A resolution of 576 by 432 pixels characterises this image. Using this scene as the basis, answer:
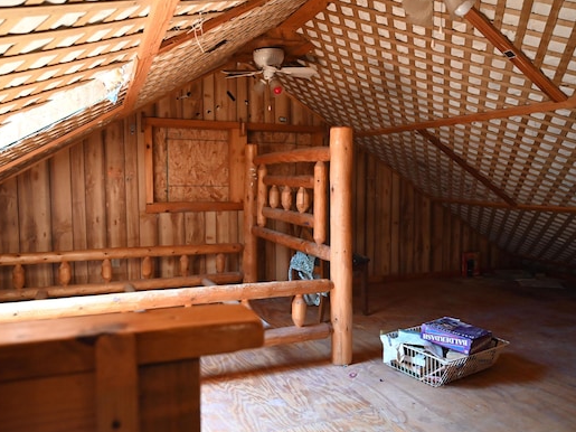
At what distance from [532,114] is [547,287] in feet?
10.2

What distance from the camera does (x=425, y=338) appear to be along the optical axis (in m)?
3.09

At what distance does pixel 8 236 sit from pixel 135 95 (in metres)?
2.34

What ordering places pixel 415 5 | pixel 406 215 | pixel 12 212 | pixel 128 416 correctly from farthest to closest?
pixel 406 215, pixel 12 212, pixel 415 5, pixel 128 416

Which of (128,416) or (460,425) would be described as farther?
(460,425)

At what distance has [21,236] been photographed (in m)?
4.30

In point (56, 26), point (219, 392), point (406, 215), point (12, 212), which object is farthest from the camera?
point (406, 215)

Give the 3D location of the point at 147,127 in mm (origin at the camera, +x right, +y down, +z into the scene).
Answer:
(-1469, -926, 4675)

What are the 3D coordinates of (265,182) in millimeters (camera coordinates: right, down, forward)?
(-218, -318, 4372)

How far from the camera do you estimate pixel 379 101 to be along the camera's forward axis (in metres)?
4.39

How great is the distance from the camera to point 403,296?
526 cm

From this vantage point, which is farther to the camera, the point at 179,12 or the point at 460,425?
the point at 460,425

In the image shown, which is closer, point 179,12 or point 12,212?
point 179,12

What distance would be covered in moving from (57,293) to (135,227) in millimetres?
1043

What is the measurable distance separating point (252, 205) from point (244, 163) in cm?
66

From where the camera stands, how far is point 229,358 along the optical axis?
3.30 meters

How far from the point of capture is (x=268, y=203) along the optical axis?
448cm

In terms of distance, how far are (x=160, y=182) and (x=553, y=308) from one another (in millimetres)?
4288

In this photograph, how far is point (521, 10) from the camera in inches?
100

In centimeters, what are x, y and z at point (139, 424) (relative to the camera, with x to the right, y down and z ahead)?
(-22, 31, 67)

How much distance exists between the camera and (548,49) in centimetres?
272

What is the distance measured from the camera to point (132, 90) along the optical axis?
2.59 m

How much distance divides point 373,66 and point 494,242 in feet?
12.4
